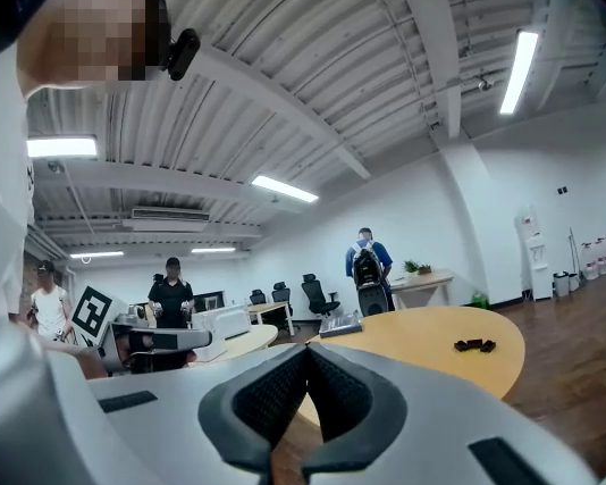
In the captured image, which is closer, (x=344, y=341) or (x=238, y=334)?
(x=344, y=341)

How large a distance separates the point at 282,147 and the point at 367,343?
2.58 metres

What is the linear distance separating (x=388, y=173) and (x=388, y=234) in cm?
112.5

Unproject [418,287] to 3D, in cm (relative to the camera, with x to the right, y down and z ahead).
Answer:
(135.9, 51.6, 173.5)

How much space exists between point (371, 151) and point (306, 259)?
2677 mm

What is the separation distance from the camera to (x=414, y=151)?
2.52m

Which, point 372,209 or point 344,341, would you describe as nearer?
point 344,341

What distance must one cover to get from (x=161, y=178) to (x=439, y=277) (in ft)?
12.51

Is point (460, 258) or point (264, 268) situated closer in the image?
point (460, 258)

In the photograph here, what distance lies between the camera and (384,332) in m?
0.76

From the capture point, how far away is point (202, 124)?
1652 mm

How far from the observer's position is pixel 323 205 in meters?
3.77

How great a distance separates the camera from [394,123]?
2152 mm

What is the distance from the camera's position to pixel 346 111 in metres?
1.91

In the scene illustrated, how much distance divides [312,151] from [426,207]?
2.07 m

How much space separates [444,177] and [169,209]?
15.367 ft

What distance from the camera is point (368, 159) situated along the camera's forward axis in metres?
3.03

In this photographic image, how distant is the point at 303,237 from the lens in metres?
4.17

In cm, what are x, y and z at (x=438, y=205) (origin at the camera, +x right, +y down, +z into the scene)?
(220.1, -65.6, 234.4)

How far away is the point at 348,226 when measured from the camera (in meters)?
3.41

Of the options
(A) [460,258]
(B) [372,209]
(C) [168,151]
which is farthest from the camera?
(B) [372,209]

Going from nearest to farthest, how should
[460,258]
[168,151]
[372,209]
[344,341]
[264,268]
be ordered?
1. [344,341]
2. [168,151]
3. [460,258]
4. [372,209]
5. [264,268]

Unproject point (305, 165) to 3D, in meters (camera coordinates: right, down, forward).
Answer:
(0.044, -1.361, 2.914)
